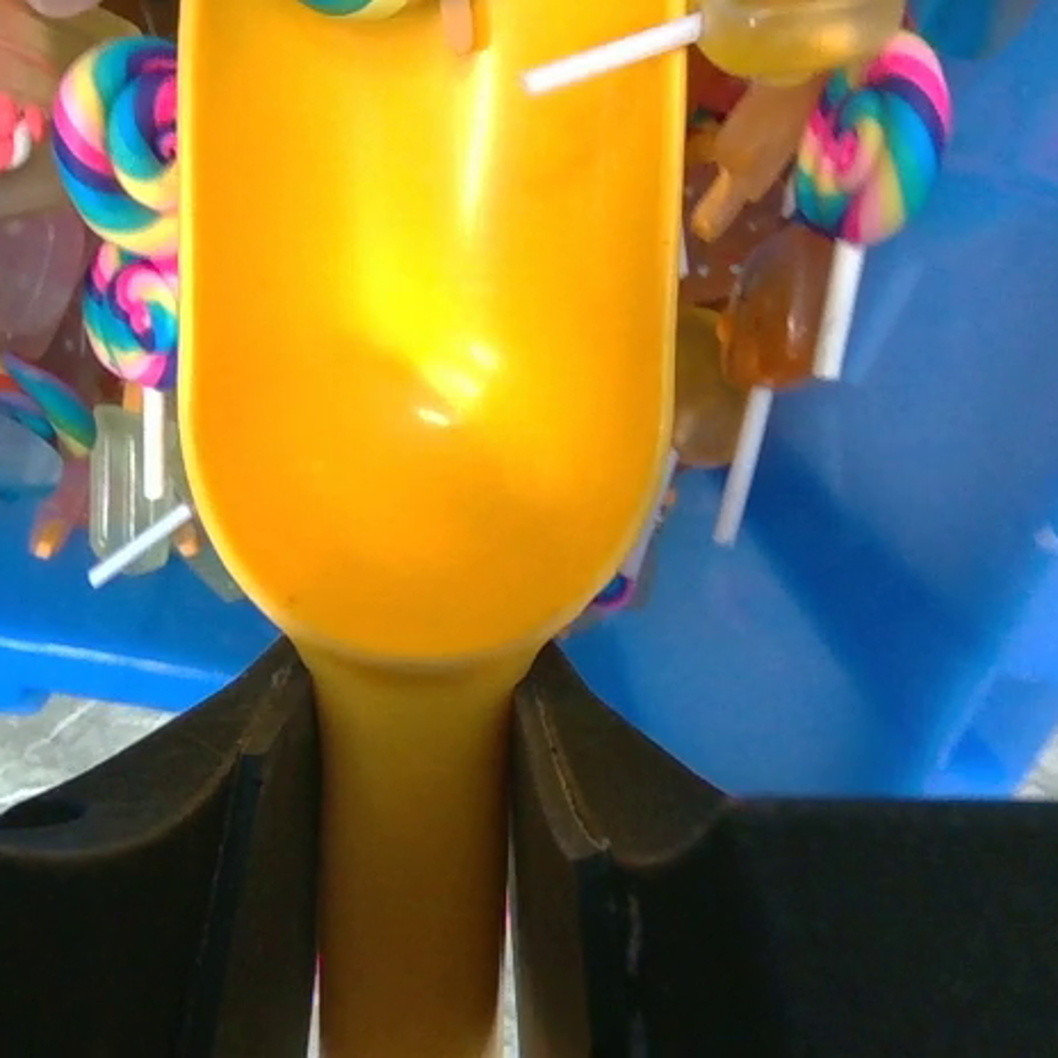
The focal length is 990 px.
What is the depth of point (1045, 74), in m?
0.097
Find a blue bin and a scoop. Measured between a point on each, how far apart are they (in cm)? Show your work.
Blue bin: at (856, 657), depth ≈ 11.0 cm
Scoop: at (432, 213), depth ≈ 12.9 cm
Gap across the image ≈ 7.3 cm
Depth gap = 12.9 - 11.0 = 1.9 cm
Straight-line distance = √(gap across the image² + depth gap²) = √(7.3² + 1.9²) = 7.5 cm
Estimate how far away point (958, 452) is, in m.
0.100
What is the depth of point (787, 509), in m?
0.131
